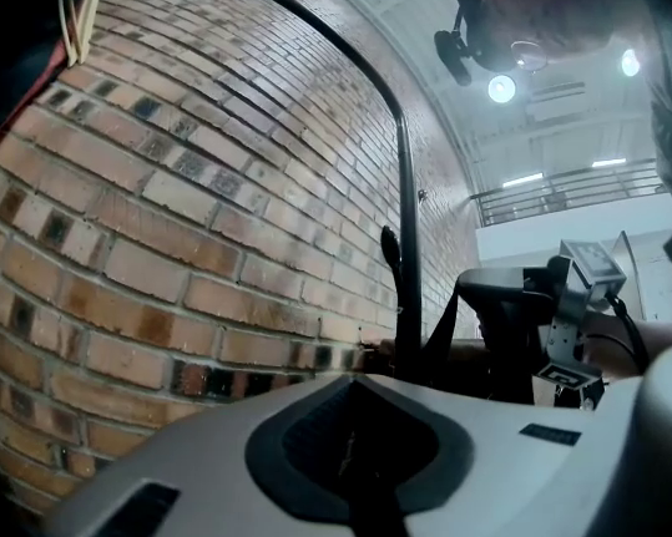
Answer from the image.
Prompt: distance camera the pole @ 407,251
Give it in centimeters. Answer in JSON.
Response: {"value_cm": 20.7}

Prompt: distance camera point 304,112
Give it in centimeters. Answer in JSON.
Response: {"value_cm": 45.8}

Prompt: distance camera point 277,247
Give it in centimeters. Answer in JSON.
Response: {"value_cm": 35.6}

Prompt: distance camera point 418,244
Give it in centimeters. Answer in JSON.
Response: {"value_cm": 21.0}

